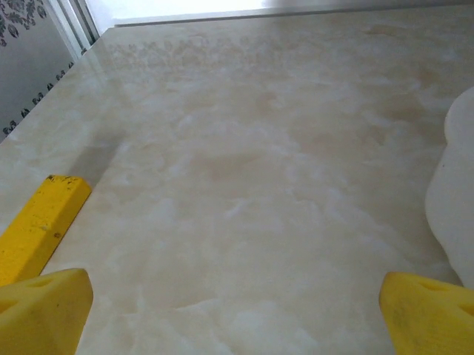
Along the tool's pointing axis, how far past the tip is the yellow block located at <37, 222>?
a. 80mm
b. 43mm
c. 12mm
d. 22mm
a

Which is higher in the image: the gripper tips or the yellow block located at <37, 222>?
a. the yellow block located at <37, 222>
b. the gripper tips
a

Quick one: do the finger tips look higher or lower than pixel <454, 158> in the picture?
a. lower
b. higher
a

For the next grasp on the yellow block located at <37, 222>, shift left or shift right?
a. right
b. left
b

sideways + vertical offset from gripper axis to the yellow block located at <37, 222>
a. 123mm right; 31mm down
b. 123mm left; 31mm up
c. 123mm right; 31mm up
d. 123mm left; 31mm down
d

